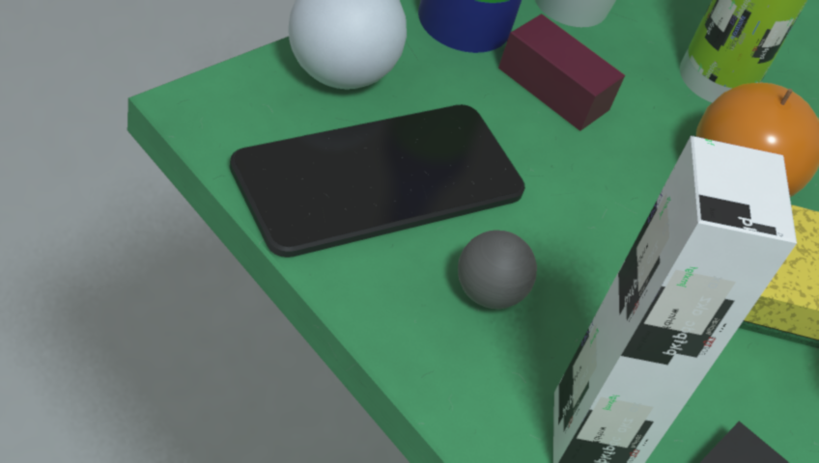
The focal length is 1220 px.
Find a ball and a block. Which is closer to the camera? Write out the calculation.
Ball: at (496, 269), depth ≈ 59.7 cm
Block: at (560, 71), depth ≈ 71.1 cm
Comparison: 59.7 < 71.1
Closer to the camera: ball
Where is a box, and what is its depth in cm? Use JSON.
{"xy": [674, 302], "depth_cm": 46.8}
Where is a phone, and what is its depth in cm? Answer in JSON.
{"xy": [374, 178], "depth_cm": 65.6}
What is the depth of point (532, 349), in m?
0.61
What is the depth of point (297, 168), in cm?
65.0
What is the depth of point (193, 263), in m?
1.55
